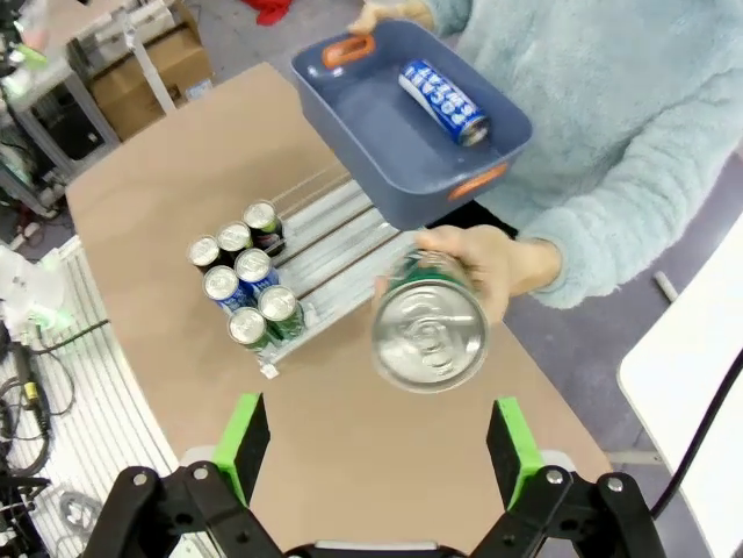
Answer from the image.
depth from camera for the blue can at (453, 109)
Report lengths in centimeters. approximately 47.1cm
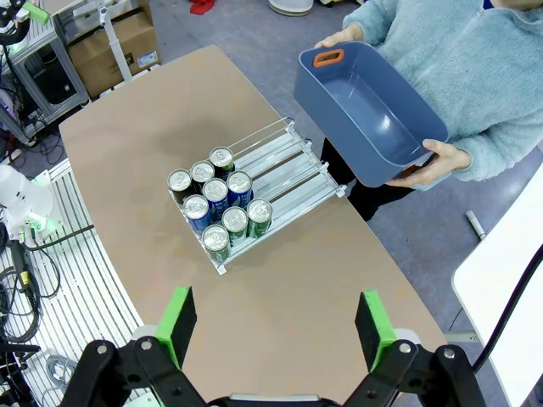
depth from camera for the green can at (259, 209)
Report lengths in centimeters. approximately 60.4cm
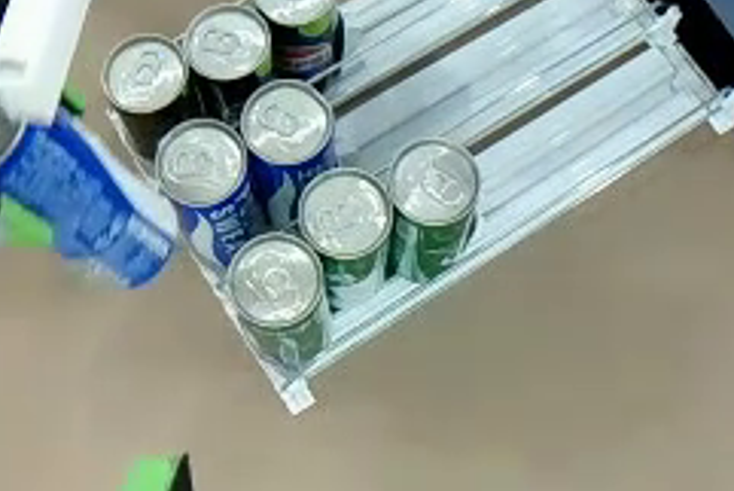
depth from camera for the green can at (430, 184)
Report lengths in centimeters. approximately 60.3cm
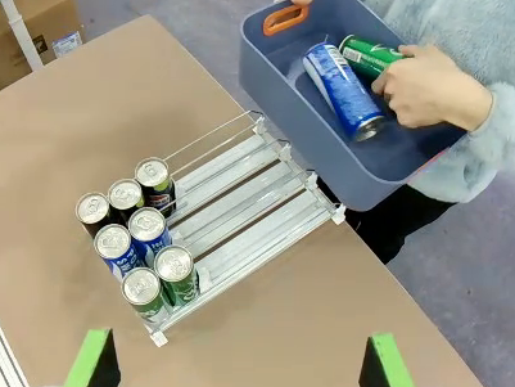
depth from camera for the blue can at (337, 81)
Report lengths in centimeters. approximately 58.4cm
